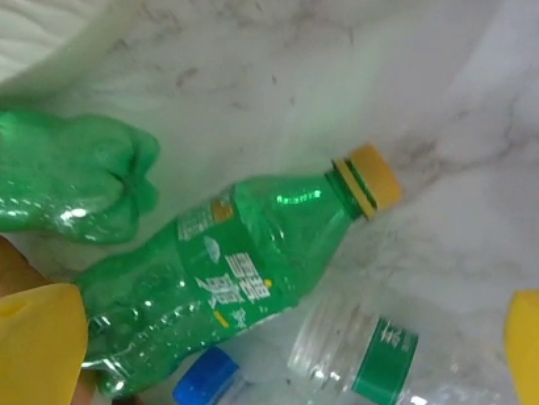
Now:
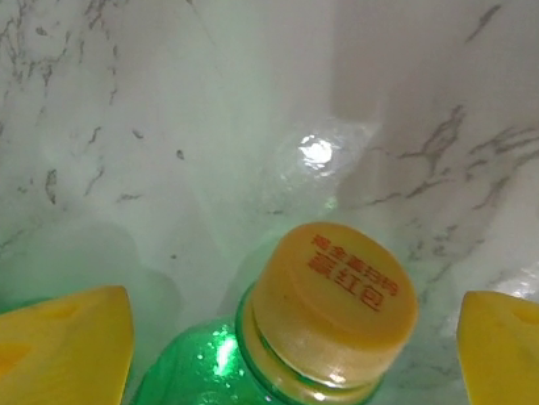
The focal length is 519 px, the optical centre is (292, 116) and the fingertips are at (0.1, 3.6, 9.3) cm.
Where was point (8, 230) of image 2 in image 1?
[117, 85]
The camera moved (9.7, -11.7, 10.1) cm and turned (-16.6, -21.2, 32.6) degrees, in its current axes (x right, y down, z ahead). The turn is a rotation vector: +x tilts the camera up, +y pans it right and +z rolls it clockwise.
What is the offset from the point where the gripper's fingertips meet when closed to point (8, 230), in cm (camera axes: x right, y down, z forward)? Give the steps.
In image 1: (117, 85)
Lens distortion: small
Corrected for the turn = (117, 85) rotated by (16.6, 21.2, -32.6) degrees = (273, -13)
Parallax in x = 273 - 8 = 265 px
Pixels from centre = 273 - 292 = -19 px
Depth = (focal length * move right - pixels from centre * move ahead) / parallax = (519 * 9.7 - (-19) * 10.1) / 265 = (5034.3 - (-191.9)) / 265 = 5226.2 / 265 = 19.7 cm
Right of the camera = (x - centre x) * depth / focal length = (8 - 292) * 19.7 / 519 = -10.8 cm
Down from the camera = (y - centre y) * depth / focal length = (230 - 116) * 19.7 / 519 = 4.3 cm
Offset = (right, down, depth) - fingertips = (-10.8, 4.3, 19.7) - (0.1, 3.6, 9.3) = (-10.9, 0.7, 10.4) cm
Between the fingers? no
